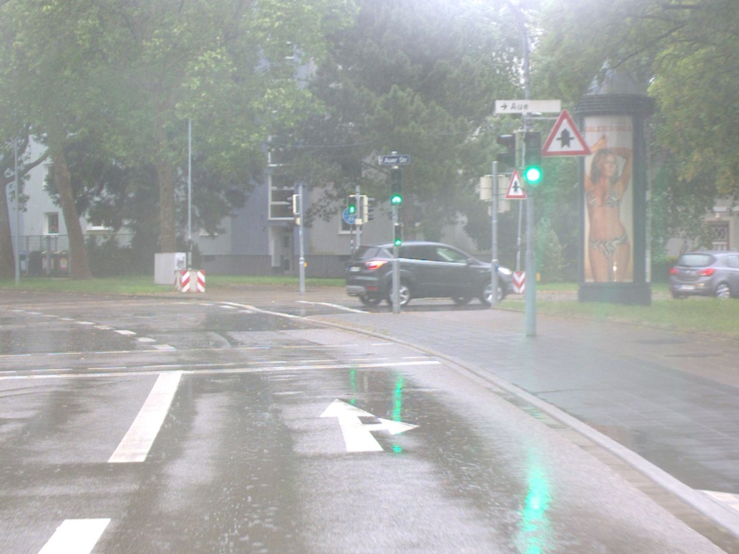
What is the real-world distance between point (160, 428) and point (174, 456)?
7.62ft

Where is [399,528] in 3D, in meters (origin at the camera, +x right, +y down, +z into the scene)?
(0.17, 1.37, 11.00)

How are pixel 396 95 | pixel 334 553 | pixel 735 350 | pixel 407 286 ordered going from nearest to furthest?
1. pixel 334 553
2. pixel 735 350
3. pixel 407 286
4. pixel 396 95

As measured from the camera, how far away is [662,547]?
32.9 feet

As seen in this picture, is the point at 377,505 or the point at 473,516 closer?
the point at 473,516

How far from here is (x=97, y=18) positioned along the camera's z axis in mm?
68109

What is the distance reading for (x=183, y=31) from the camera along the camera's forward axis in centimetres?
6720

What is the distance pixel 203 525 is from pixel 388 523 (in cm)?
102

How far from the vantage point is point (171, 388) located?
2156 cm

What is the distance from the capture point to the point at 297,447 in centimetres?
1523

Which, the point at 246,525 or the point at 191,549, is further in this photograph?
the point at 246,525

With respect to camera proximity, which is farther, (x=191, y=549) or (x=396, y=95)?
(x=396, y=95)

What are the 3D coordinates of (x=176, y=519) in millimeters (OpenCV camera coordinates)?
(-1080, 1349, 11220)

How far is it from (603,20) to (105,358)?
1086cm

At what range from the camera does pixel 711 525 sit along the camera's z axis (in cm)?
1110

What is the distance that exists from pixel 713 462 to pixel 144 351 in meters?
16.9

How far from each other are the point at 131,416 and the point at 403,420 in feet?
7.95

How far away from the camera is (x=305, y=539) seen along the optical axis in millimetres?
10387

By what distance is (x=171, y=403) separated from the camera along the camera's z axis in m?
19.8

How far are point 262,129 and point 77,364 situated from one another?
42.4 m

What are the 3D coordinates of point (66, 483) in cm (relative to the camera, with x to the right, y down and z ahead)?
(-200, 136, 1329)

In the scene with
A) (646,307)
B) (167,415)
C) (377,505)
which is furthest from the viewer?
(646,307)

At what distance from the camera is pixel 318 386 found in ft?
71.8
